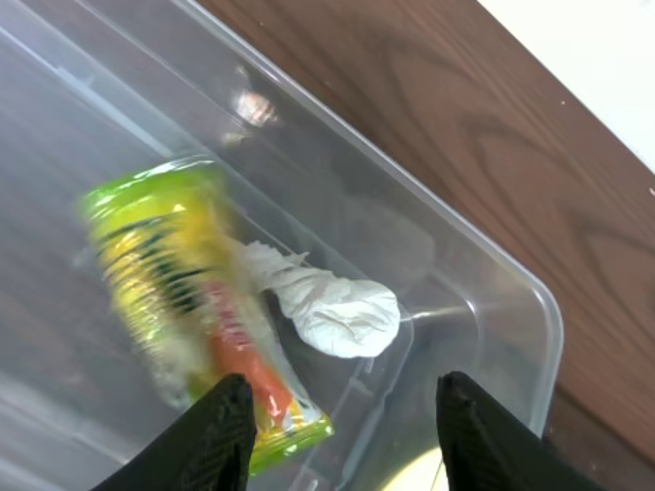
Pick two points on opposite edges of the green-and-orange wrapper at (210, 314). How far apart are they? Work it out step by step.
True size ≈ 5.1 cm
Edge pixels: (140, 345), (256, 295)
Size in the image = √((256 − 140)² + (345 − 295)²) = 126 px
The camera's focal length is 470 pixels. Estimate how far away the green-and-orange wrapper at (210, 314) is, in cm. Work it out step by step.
Distance = focal length × true size / size in the image = 470 × 5.1 / 126 = 19.0 cm
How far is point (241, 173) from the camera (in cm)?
23.7
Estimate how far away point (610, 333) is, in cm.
32.8
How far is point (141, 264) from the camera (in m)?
0.189
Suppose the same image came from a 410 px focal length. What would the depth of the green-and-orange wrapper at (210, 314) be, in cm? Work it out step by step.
Distance = focal length × true size / size in the image = 410 × 5.1 / 126 = 16.6 cm
